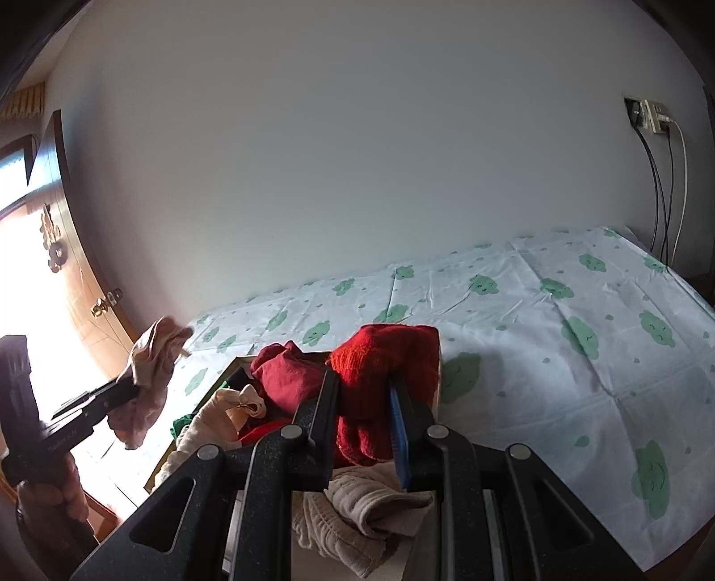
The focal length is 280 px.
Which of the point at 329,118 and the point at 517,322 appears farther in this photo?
the point at 329,118

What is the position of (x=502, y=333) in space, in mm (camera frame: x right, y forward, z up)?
(169, 298, -31)

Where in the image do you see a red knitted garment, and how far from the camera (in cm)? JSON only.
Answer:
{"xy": [389, 358], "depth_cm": 12.0}

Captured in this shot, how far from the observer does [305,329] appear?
0.471 metres

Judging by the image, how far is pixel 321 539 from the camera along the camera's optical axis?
4.51 inches

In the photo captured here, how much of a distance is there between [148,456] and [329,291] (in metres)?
0.481

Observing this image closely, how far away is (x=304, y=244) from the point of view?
62.2cm

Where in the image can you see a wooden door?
[67,268]

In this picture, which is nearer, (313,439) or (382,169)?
(313,439)

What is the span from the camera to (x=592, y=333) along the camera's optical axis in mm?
233

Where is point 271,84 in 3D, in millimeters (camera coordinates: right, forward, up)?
(-197, 430, 489)

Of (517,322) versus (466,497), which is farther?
(517,322)

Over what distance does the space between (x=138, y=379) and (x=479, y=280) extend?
465 mm

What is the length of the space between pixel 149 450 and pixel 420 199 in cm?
67.8

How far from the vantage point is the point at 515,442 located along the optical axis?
0.182 m

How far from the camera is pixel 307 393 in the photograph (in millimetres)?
246

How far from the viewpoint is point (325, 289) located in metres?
0.595

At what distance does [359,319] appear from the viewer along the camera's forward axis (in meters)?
0.442

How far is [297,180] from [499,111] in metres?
0.451
